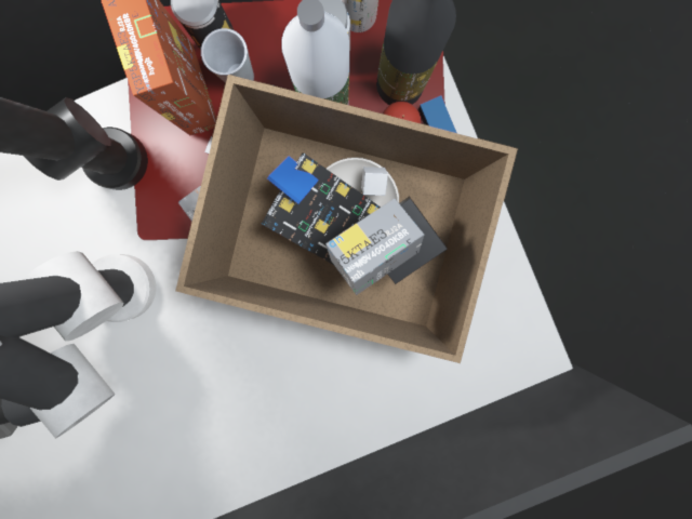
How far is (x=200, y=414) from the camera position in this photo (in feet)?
2.66

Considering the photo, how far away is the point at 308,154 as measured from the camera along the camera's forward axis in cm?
79.3

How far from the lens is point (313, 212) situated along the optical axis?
693 millimetres

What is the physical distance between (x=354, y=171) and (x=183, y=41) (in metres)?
0.36

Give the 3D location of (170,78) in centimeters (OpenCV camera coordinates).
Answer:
(-23.8, -24.5, 58.2)

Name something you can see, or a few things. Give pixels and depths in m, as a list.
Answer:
- block [436, 115]: 0.765 m
- tile [292, 180]: 0.652 m
- book [318, 210]: 0.696 m
- box [375, 245]: 0.564 m

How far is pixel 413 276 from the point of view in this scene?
0.80 meters

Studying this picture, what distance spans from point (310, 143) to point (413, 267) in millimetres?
311

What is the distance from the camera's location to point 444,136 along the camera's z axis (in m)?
0.58

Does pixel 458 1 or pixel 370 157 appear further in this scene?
pixel 458 1

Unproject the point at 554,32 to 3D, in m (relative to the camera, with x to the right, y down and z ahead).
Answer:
(0.794, -0.864, 1.638)

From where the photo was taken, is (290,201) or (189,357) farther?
(189,357)

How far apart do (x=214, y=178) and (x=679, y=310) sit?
1850 millimetres

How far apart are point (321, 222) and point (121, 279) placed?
1.180ft

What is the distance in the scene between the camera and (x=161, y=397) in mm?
809

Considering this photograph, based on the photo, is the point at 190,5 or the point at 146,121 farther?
the point at 146,121

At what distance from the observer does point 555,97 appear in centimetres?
164.4

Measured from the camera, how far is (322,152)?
2.600 ft
